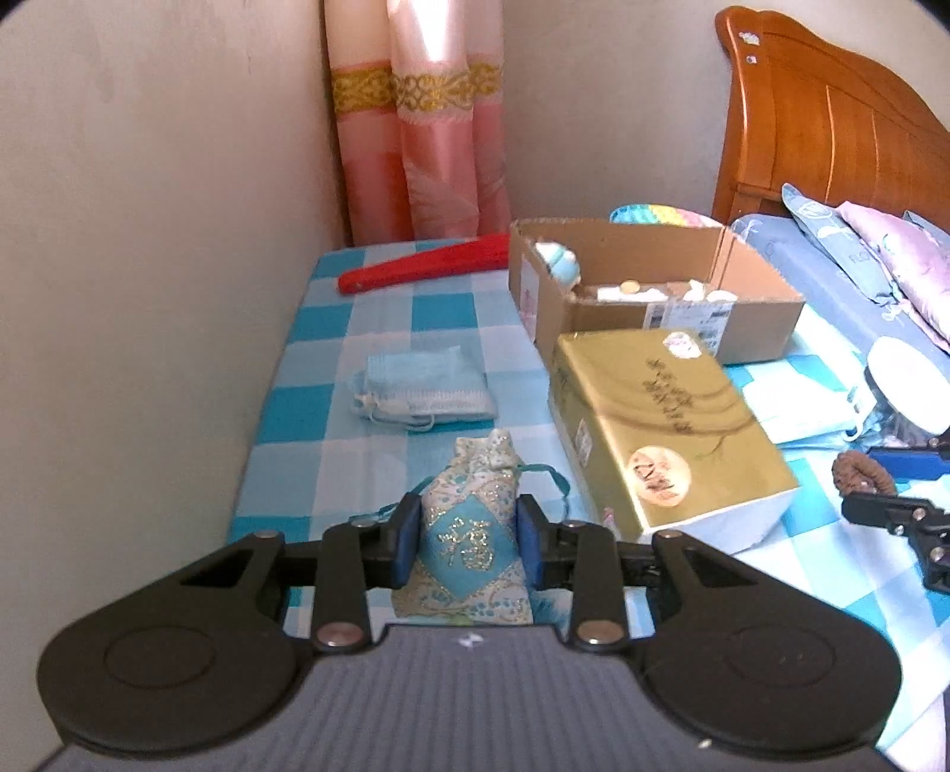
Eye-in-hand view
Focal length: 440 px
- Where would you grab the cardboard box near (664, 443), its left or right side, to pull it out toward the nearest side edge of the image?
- Right
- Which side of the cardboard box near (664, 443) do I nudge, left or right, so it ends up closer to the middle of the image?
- Right
